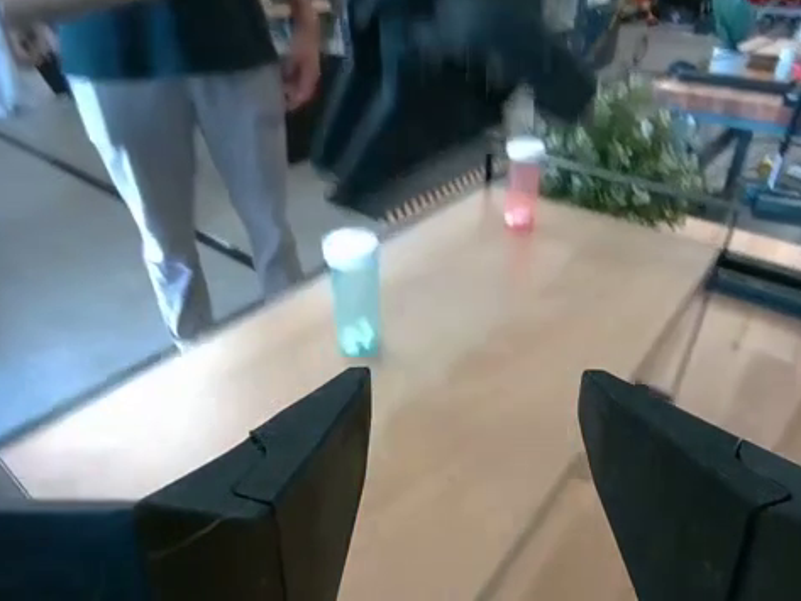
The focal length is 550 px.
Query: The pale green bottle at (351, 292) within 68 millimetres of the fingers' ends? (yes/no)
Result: No.
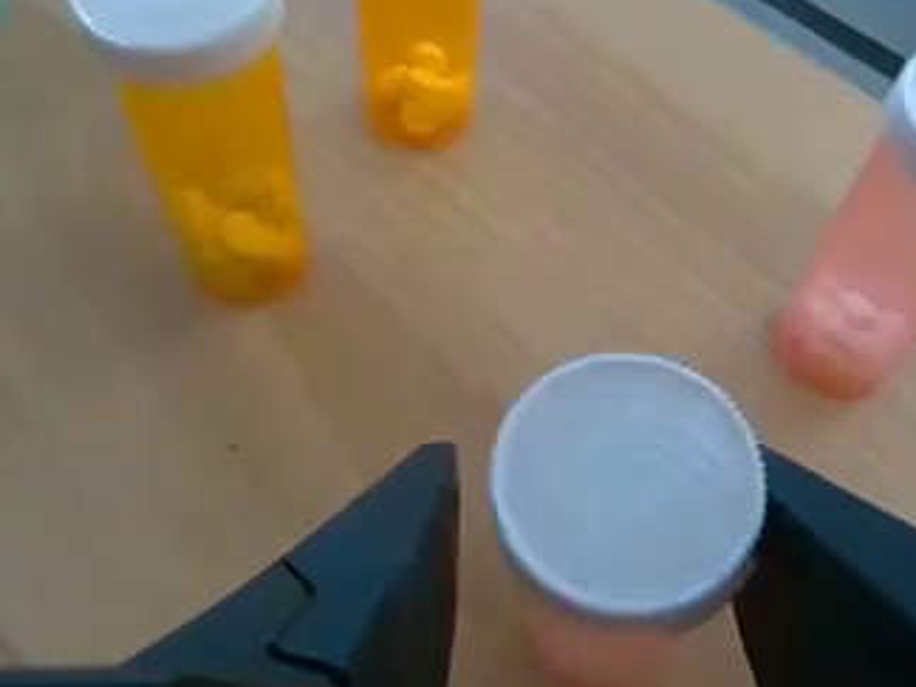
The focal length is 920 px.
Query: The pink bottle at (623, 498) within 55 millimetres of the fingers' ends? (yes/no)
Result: Yes.
